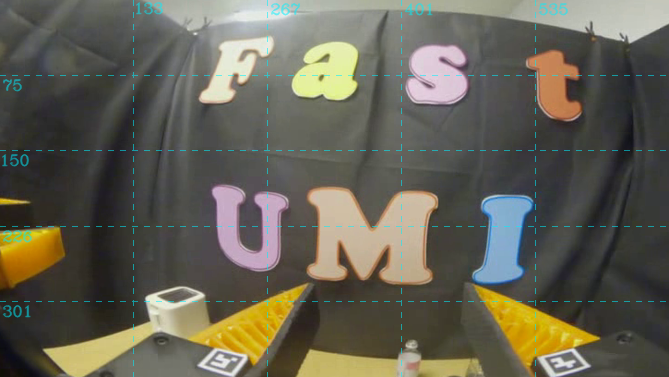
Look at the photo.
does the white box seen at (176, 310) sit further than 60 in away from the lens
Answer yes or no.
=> No
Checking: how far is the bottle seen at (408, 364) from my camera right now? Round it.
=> About 24 in
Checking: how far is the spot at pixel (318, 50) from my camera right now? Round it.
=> About 35 in
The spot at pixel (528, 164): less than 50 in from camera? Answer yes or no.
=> Yes
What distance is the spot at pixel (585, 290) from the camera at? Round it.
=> About 25 in
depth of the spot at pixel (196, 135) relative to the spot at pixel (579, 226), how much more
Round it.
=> About 10 in
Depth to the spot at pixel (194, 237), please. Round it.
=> About 35 in
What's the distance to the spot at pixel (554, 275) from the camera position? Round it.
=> About 26 in
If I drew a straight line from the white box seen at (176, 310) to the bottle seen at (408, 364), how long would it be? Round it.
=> About 27 in
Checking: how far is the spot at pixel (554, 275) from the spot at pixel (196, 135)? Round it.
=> About 48 in
